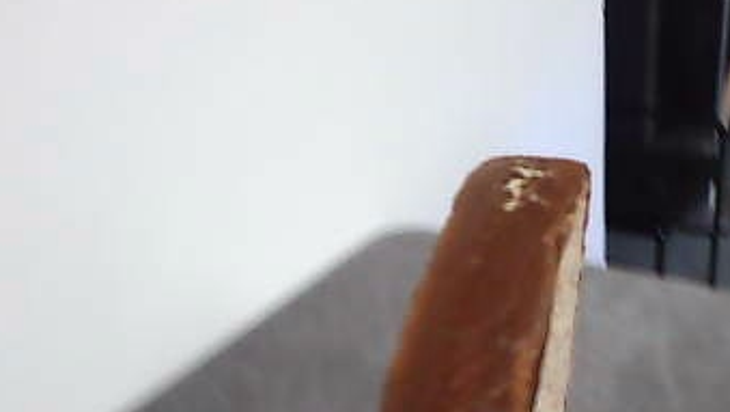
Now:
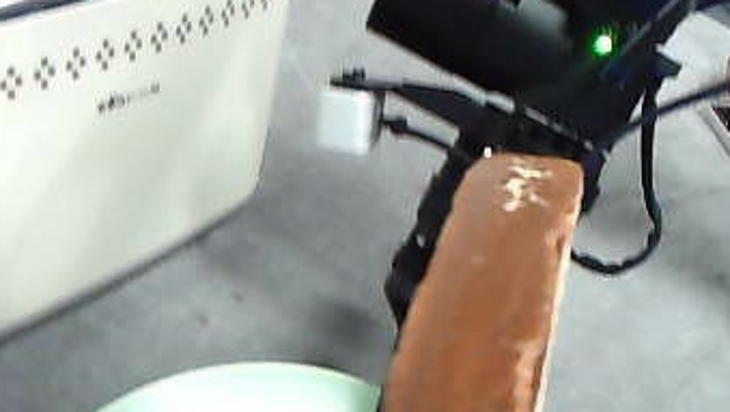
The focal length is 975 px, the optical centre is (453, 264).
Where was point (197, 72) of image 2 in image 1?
out of view
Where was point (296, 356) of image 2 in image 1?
out of view
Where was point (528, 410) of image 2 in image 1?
moved
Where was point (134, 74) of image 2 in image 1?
out of view
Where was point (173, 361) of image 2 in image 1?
out of view
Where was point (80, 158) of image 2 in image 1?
out of view
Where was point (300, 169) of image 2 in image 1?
out of view
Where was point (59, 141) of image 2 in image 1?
out of view
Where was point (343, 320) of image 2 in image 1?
out of view
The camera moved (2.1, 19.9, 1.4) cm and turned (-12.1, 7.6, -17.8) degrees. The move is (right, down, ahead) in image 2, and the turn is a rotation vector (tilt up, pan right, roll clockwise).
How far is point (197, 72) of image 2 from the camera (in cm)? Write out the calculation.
In image 1: out of view, so can't triangulate
Estimated depth ≈ 42.7 cm
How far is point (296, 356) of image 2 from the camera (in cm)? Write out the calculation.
In image 1: out of view, so can't triangulate
Estimated depth ≈ 48.4 cm
